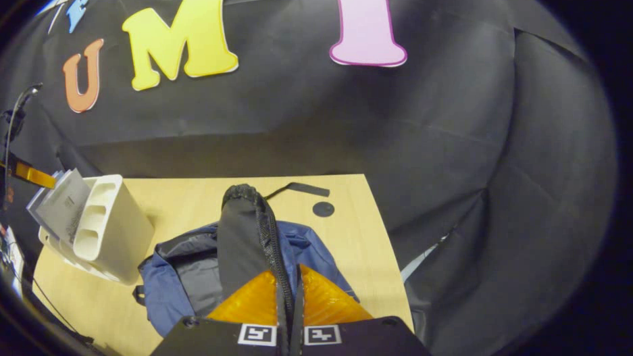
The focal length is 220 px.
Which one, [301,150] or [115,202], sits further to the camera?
[301,150]

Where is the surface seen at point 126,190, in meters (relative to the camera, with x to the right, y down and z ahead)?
(-0.424, 0.026, 0.365)

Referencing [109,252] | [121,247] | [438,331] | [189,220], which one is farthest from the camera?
[438,331]

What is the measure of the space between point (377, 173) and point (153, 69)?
722 mm

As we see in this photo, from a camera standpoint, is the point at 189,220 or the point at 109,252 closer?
the point at 109,252

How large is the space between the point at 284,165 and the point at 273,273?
527 millimetres

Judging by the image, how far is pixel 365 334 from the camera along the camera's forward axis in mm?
61

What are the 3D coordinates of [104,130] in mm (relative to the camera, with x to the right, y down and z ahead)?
(-734, -214, 495)

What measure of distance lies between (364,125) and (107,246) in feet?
2.142

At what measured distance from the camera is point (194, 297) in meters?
0.312

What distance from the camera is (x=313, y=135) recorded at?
21.79 inches

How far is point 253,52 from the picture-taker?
0.407 metres

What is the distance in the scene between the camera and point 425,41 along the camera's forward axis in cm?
36.5

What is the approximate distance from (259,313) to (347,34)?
49.5 cm

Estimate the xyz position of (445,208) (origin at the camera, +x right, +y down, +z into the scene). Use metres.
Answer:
(0.443, 0.108, 0.661)

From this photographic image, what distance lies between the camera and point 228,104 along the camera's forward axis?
486 millimetres

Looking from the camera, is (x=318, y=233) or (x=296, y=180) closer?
(x=318, y=233)

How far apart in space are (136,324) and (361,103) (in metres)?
0.757

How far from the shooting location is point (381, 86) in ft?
1.473

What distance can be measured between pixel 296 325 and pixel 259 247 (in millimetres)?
81

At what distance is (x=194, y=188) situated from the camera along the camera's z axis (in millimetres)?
616

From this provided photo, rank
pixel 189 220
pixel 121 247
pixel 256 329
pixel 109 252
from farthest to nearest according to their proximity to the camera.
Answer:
pixel 189 220, pixel 121 247, pixel 109 252, pixel 256 329

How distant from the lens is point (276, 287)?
0.106 m
